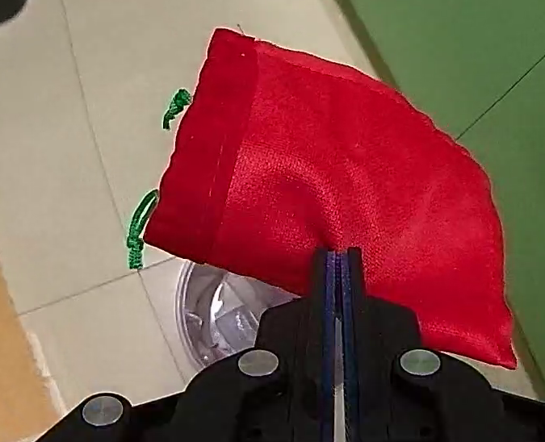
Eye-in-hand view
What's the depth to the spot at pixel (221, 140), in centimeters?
Somewhere near 12.1 cm.

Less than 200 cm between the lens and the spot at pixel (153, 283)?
yes

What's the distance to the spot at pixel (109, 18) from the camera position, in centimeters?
Roughly 75.9 cm.

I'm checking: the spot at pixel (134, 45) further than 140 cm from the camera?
no

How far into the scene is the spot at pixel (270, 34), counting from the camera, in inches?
It's roughly 30.6 in from the lens.

